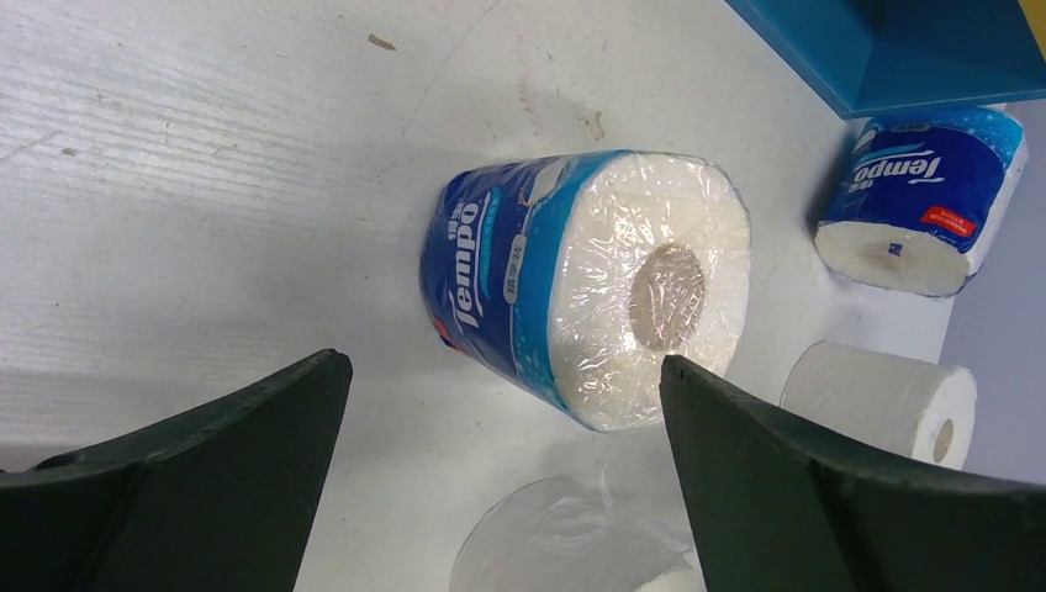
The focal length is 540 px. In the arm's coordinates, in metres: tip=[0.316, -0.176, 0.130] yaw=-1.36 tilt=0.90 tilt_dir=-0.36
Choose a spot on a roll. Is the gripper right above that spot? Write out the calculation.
Roll: at (894, 401)
Going straight down, the gripper lands at: (366, 303)
Offset right in the image ~ 0.363 m
Offset up in the image ~ -0.093 m
Image right, in the arm's axes = (cos(yaw), sin(yaw)) = (cos(-1.36), sin(-1.36)) = (0.209, -0.978)
Image up, in the arm's axes = (-sin(yaw), cos(yaw)) = (0.978, 0.209)
Move = offset right * image right + offset up * image up = 0.363 * (0.209, -0.978) + (-0.093) * (0.978, 0.209) = (-0.015, -0.374) m
New position = tip + move = (0.316, -0.176) + (-0.015, -0.374) = (0.301, -0.550) m
Distance to move = sqrt((-0.015)**2 + (-0.374)**2) = 0.374 m
Lined up (within 0.02 m)? 0.374 >= 0.02, so no
